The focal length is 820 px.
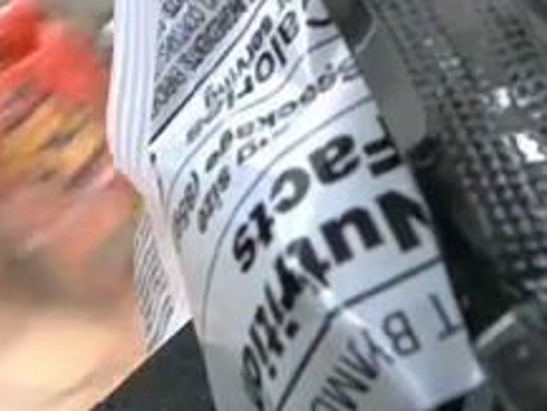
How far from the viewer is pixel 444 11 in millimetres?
68

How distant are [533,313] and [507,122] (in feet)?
0.049

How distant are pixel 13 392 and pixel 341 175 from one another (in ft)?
1.096

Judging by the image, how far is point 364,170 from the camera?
0.064 metres

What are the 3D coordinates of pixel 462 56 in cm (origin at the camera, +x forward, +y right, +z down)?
(6.5, 1.5, -1.2)

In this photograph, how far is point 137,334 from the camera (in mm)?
392

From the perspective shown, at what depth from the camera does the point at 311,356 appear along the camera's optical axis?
0.064 m

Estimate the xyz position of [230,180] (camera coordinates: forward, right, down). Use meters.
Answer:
(0.074, -0.004, -0.002)

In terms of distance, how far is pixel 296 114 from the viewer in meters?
0.070

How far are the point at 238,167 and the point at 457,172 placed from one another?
2.1 cm

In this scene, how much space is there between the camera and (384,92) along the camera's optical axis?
6.5cm

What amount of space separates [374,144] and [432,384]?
0.019 meters

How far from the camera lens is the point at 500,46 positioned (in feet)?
0.214

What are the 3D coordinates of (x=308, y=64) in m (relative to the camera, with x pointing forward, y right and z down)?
(0.071, 0.003, -0.012)

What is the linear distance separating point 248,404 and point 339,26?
3.4cm

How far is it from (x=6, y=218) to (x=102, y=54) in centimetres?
11.5

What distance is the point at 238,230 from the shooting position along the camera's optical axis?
0.072 meters

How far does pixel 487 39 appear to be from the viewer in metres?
0.066
